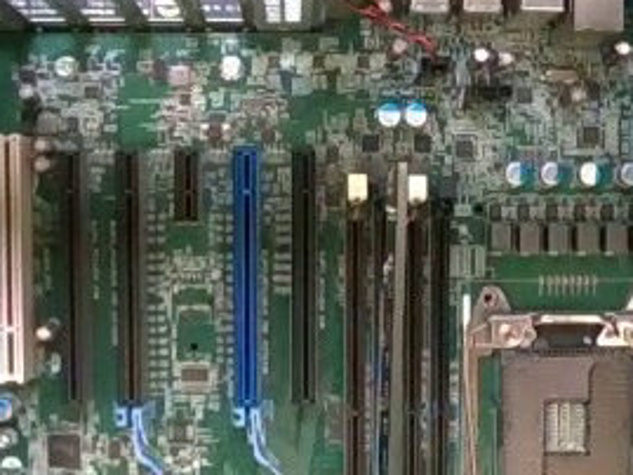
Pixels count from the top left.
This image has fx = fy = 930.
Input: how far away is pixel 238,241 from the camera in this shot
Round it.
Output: Pixel 238,241 has a depth from the camera of 13 in.
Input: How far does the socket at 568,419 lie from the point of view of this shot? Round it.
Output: In this image, the depth of the socket at 568,419 is roughly 13 in.
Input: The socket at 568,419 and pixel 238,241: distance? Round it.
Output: Taking depth into account, the socket at 568,419 and pixel 238,241 are 5 in apart.
